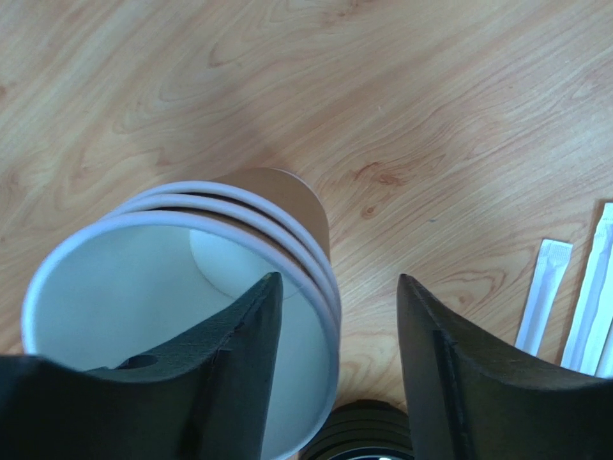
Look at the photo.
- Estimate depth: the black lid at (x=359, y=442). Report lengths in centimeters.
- Somewhere near 22.2 cm.
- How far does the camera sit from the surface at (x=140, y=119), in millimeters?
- 220 mm or so.
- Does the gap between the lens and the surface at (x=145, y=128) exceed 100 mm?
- yes
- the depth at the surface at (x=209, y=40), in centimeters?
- 20.2 cm from the camera.
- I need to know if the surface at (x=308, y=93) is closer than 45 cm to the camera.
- yes
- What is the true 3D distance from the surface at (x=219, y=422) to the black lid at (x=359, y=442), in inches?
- Straight line: 6.8 in.
